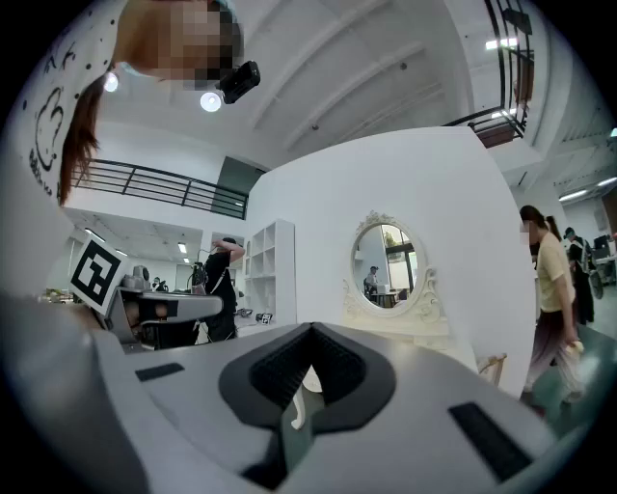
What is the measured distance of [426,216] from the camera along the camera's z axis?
72.8cm

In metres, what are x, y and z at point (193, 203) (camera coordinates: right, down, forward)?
(-2.796, -1.076, 2.850)

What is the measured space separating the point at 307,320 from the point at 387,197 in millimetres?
1325

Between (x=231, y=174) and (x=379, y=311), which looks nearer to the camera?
(x=379, y=311)

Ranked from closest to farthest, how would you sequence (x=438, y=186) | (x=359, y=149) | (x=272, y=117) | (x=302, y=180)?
1. (x=438, y=186)
2. (x=359, y=149)
3. (x=302, y=180)
4. (x=272, y=117)

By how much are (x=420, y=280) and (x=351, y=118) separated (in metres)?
5.246

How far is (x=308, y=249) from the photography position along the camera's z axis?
59.32 inches

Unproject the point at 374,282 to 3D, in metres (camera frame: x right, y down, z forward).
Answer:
(0.445, 0.237, 0.947)

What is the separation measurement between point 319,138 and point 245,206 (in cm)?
347.0

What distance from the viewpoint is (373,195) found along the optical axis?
102.4cm

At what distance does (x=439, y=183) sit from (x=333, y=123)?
189.34 inches

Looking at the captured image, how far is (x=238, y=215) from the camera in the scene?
361.9cm

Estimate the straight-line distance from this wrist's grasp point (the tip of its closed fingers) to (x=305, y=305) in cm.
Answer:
143.9

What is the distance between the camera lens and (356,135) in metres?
4.107

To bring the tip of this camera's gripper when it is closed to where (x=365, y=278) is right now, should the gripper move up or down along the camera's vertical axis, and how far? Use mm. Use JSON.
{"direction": "down", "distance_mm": 165}

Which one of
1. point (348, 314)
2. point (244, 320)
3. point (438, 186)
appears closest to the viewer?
point (438, 186)

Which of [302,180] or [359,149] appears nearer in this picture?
[359,149]

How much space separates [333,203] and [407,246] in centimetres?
77.3

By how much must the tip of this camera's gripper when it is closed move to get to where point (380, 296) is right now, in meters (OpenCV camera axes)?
(0.476, 0.273, 0.789)

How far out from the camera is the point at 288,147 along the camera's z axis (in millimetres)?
4580

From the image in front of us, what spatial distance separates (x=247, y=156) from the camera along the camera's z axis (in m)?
3.960

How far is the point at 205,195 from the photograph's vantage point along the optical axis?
3.094 m

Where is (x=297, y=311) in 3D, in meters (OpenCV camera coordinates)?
(-0.142, 0.694, 1.523)

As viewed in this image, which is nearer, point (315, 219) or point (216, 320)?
point (216, 320)

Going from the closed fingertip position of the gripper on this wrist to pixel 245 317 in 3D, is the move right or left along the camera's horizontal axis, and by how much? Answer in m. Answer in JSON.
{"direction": "left", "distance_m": 0.748}

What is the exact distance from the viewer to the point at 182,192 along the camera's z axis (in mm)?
2683

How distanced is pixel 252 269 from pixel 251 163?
393.0cm
